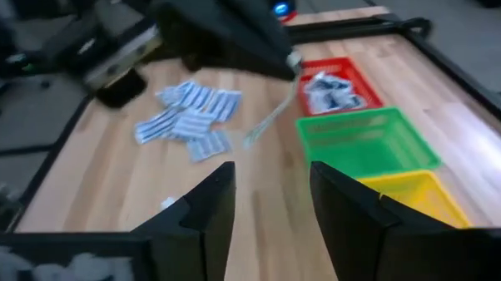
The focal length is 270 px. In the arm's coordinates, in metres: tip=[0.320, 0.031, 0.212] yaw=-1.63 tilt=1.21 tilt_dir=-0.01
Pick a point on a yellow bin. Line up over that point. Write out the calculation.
Yellow bin: at (414, 188)
Where the gripper would land: below the image
Offset right in the image ~ 0.153 m
Offset up in the image ~ 0.120 m
Image right, in the arm's axes = (cos(yaw), sin(yaw)) = (cos(-1.63), sin(-1.63)) = (-0.059, -0.998)
Image up, in the arm's axes = (-sin(yaw), cos(yaw)) = (0.998, -0.059)
Move = offset right * image right + offset up * image up = 0.153 * (-0.059, -0.998) + 0.120 * (0.998, -0.059) = (0.111, -0.160) m
Goal = tip + move = (0.320, 0.031) + (0.111, -0.160) = (0.431, -0.129) m
Length of the move = sqrt(0.111**2 + (-0.160)**2) = 0.195 m
Already lined up (within 0.02 m)? 0.195 >= 0.02, so no
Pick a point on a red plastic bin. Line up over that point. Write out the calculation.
Red plastic bin: at (339, 66)
Where the gripper would land: below the image
Offset right in the image ~ 0.127 m
Offset up in the image ~ 0.388 m
Image right, in the arm's axes = (cos(yaw), sin(yaw)) = (cos(-1.63), sin(-1.63)) = (-0.059, -0.998)
Image up, in the arm's axes = (-sin(yaw), cos(yaw)) = (0.998, -0.059)
Move = offset right * image right + offset up * image up = 0.127 * (-0.059, -0.998) + 0.388 * (0.998, -0.059) = (0.380, -0.150) m
Goal = tip + move = (0.320, 0.031) + (0.380, -0.150) = (0.700, -0.119) m
Length of the move = sqrt(0.380**2 + (-0.150)**2) = 0.409 m
Already lined up (within 0.02 m)? 0.409 >= 0.02, so no
